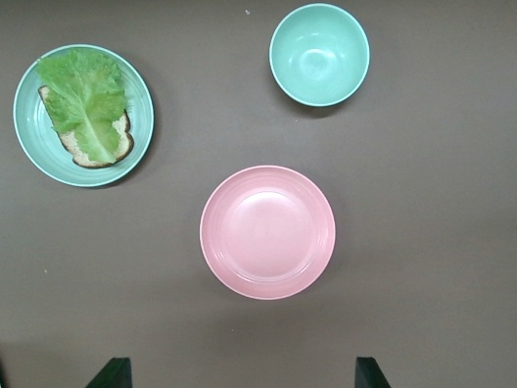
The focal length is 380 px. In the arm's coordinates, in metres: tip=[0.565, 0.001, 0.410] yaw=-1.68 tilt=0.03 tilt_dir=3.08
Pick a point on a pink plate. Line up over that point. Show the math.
Pink plate: at (267, 232)
Spot straight below the gripper: (261, 232)
Gap right in the image: about 0.010 m
Gap up in the image: about 0.000 m
Image right, in the arm's axes = (cos(yaw), sin(yaw)) = (cos(-1.68), sin(-1.68)) = (-0.109, -0.994)
Image up, in the arm's axes = (-sin(yaw), cos(yaw)) = (0.994, -0.109)
Move = gap right * image right + gap up * image up = 0.010 * (-0.109, -0.994) + 0.000 * (0.994, -0.109) = (-0.001, -0.010) m
Target = tip + move = (0.565, 0.001) + (-0.001, -0.010) = (0.564, -0.009) m
Length of the move = sqrt((-0.001)^2 + (-0.010)^2) = 0.010 m
Already lined up (within 0.02 m)? 0.010 < 0.02, so yes
